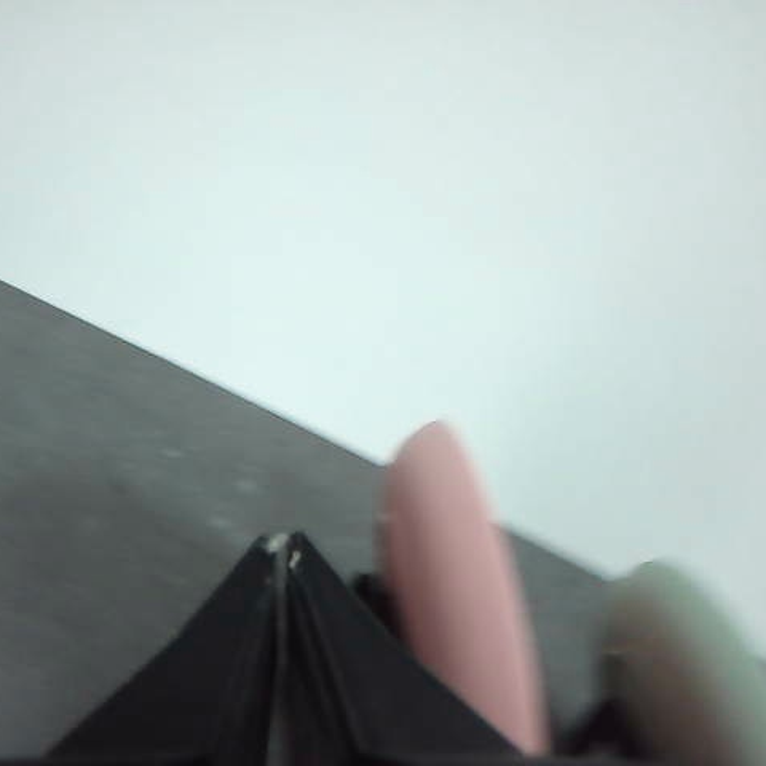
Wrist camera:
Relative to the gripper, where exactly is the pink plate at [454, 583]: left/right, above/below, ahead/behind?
right 2.2 inches / down 3.1 inches / forward 4.0 inches
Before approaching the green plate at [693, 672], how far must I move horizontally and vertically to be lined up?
right 6.8 inches / down 5.9 inches
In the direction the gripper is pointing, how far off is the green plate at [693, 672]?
5.5 inches
